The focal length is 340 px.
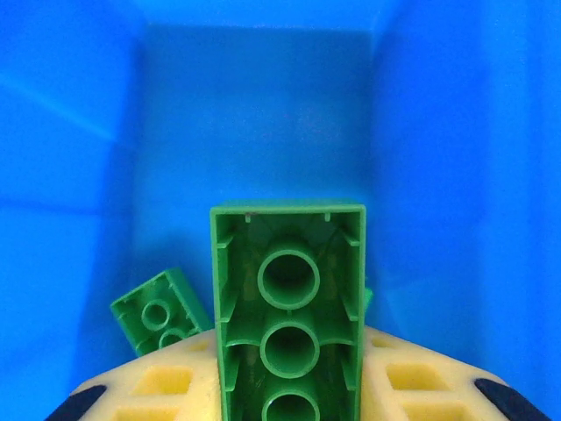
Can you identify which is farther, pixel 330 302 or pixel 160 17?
pixel 160 17

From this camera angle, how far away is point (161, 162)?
7.41 inches

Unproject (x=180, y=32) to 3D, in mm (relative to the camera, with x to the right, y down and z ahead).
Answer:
(-58, -100, 189)

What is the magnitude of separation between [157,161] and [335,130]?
0.327ft

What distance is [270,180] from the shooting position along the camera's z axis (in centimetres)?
18.7

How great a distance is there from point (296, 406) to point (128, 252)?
0.433 ft

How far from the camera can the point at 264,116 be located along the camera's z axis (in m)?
0.189

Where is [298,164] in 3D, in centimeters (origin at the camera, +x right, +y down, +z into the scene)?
(0.8, -2.5, 18.6)

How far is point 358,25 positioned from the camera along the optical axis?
0.187m

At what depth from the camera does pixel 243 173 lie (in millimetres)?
188

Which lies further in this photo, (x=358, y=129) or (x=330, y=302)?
(x=358, y=129)

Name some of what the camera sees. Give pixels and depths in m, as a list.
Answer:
- long green lego (287, 298): 0.073 m

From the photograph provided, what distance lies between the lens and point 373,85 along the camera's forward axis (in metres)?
0.184

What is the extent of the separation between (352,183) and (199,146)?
0.284ft

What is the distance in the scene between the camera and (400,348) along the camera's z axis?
2.96 inches

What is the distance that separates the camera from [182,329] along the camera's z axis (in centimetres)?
16.2

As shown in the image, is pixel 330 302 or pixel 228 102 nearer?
pixel 330 302

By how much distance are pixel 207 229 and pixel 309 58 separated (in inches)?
4.36
